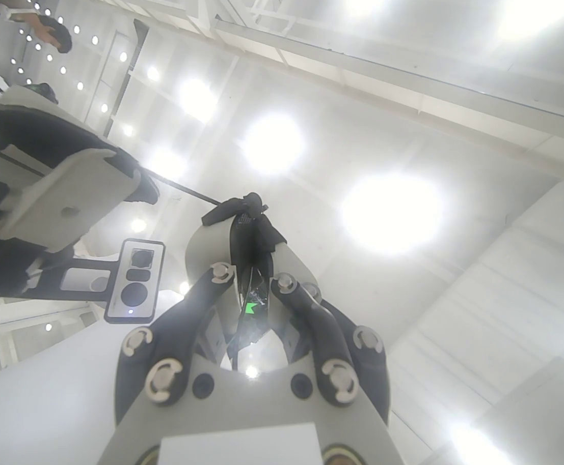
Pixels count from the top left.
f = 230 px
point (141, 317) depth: 7 inches.
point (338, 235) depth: 121 inches.
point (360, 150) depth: 116 inches.
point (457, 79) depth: 95 inches.
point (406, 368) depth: 116 inches.
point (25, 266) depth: 3 inches.
